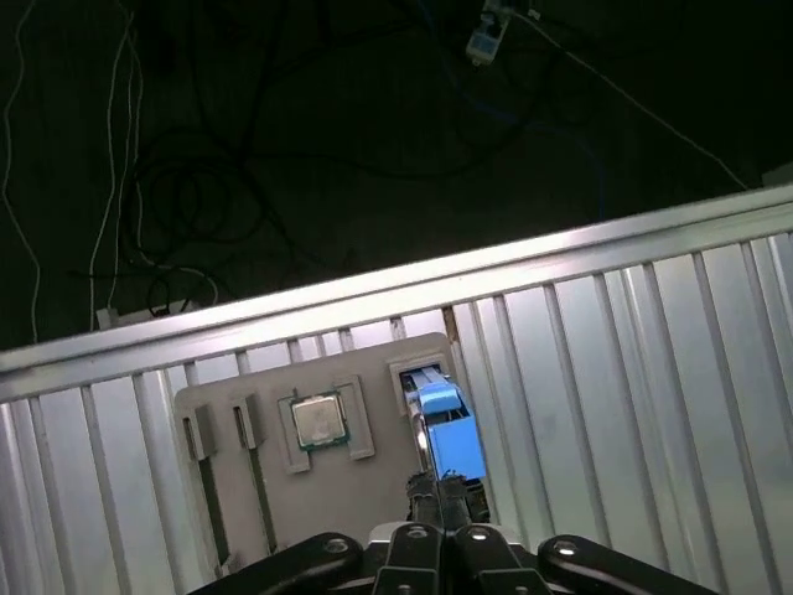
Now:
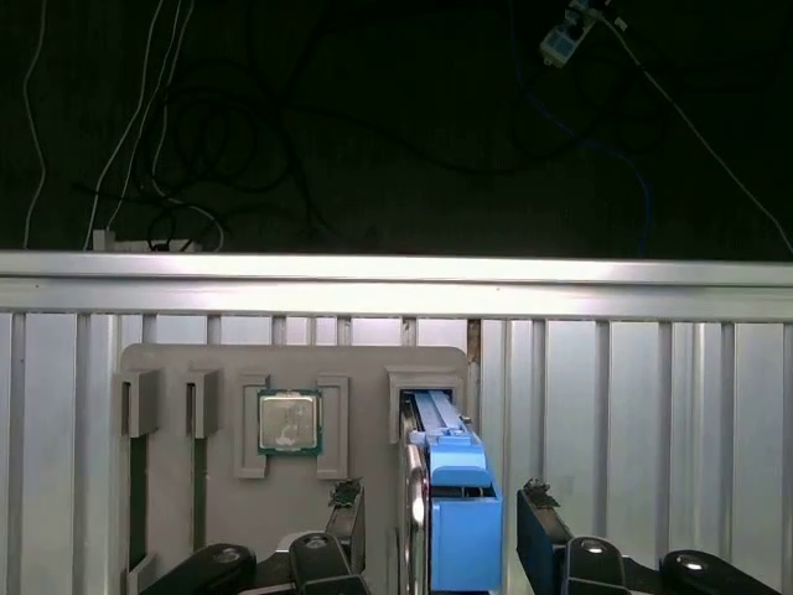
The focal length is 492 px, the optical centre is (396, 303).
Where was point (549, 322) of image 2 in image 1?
[506, 296]
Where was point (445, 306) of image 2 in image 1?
[421, 302]
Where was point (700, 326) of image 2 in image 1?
[626, 271]
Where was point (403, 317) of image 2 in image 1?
[390, 319]
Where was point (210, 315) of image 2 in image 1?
[237, 352]
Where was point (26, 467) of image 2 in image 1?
[118, 508]
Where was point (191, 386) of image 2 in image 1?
[237, 409]
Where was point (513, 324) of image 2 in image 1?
[478, 303]
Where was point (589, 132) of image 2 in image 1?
[528, 116]
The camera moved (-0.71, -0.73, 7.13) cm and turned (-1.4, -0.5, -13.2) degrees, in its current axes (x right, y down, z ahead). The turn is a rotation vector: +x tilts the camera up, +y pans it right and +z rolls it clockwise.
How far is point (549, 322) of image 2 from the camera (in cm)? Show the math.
In image 1: (506, 296)
Lens distortion: small
Corrected for the turn = (506, 296) rotated by (1.4, 0.5, 13.2) degrees = (511, 310)
Shift in x = 511 - 549 = -38 px
Pixels from centre = 511 - 396 = 115 px
Depth = (focal length · move right - pixels from centre · move ahead) / shift = (492 · (-0.71) - 115 · 7.13) / (-38) = (-349.32 - 819.95) / (-38) = -1169.27 / (-38) = 30.8 cm
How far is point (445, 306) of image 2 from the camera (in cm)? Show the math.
In image 1: (421, 302)
Lens distortion: small
Corrected for the turn = (421, 302) rotated by (1.4, 0.5, 13.2) degrees = (426, 296)
Shift in x = 426 - 445 = -19 px
Pixels from centre = 426 - 396 = 30 px
Depth = (focal length · move right - pixels from centre · move ahead) / shift = (492 · (-0.71) - 30 · 7.13) / (-19) = (-349.32 - 213.9) / (-19) = -563.22 / (-19) = 29.6 cm
